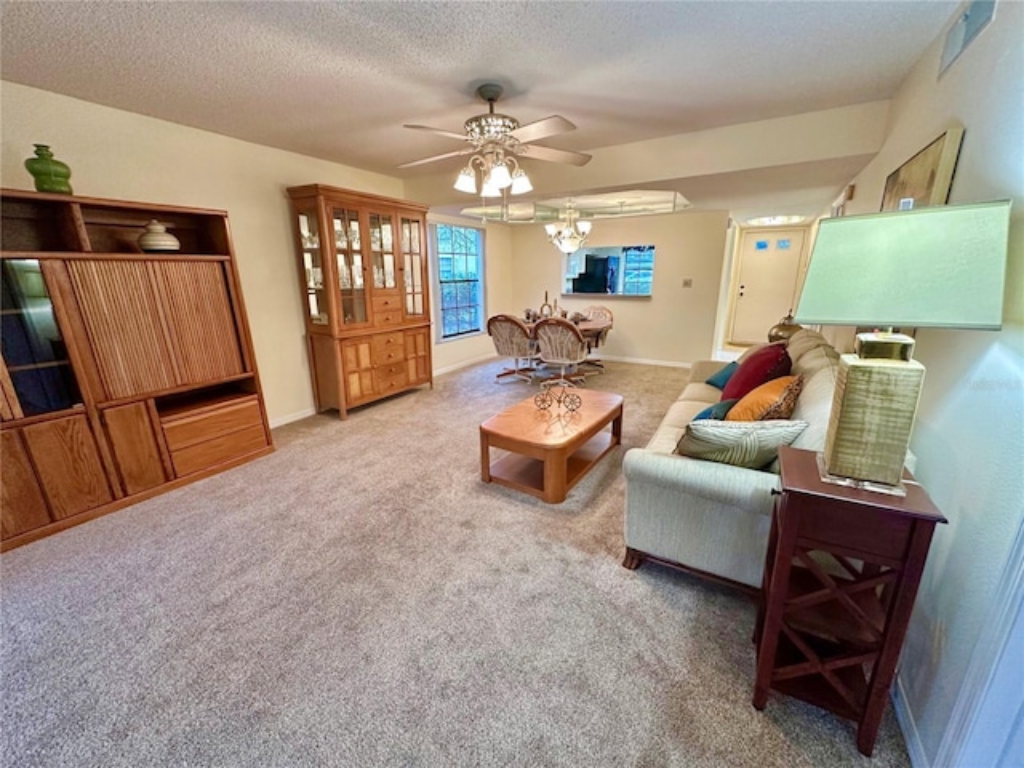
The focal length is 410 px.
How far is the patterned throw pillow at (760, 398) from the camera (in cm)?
190.3
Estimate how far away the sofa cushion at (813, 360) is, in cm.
226.4
